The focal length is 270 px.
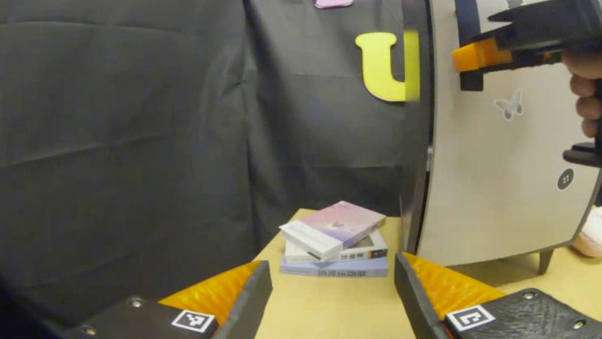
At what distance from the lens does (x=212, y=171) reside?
40.07 inches

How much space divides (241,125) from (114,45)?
665 millimetres

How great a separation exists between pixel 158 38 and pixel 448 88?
837 millimetres

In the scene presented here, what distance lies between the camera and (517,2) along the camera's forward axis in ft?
0.71

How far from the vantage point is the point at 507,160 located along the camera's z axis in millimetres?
318

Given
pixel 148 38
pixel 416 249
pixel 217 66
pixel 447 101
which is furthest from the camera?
pixel 217 66

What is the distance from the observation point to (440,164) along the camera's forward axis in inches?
14.14

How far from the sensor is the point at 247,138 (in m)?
1.17

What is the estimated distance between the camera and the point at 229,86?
1.00 meters

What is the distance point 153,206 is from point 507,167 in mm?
965

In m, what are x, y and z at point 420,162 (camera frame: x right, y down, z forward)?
(0.192, -0.008, 0.393)

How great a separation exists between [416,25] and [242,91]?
88.2cm

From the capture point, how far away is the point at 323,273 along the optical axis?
2.036ft

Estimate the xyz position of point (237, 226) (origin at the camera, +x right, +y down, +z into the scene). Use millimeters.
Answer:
(-296, 312, 1187)

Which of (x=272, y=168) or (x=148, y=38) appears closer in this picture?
(x=148, y=38)

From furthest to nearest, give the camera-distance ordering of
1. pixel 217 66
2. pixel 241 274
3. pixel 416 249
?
pixel 217 66
pixel 416 249
pixel 241 274

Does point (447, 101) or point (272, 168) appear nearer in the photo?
point (447, 101)

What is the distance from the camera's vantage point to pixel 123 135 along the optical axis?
0.66 m

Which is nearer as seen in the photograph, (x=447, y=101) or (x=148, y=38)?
(x=447, y=101)

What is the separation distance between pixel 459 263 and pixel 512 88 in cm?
38.2

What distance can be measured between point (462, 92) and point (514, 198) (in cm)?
23.2

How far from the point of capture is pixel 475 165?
1.110ft

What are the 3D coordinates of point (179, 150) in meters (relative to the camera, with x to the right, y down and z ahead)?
(-0.431, -0.060, 0.861)
